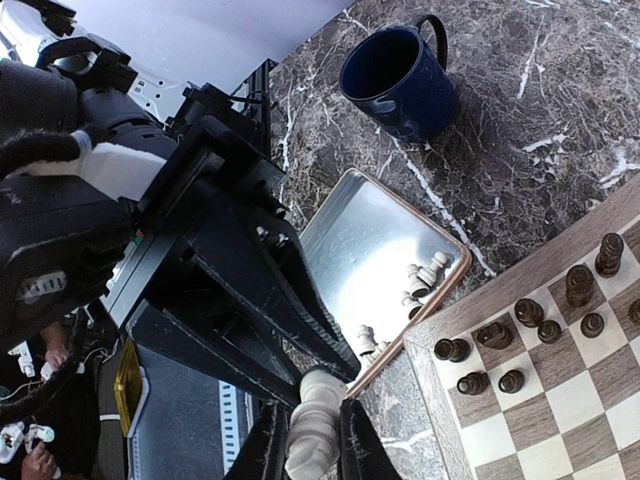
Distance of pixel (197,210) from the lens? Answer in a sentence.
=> The camera is separated from pixel (197,210) by 11.5 centimeters.
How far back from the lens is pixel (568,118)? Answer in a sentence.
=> Pixel (568,118) lies at roughly 21.5 centimeters from the camera.
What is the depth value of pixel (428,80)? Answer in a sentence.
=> The range from the camera to pixel (428,80) is 25.3 centimeters.
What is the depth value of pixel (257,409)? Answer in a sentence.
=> From the viewpoint of this photo, pixel (257,409) is 36.2 centimeters away.
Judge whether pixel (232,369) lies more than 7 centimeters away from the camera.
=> Yes.
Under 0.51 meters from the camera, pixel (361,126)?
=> Yes.
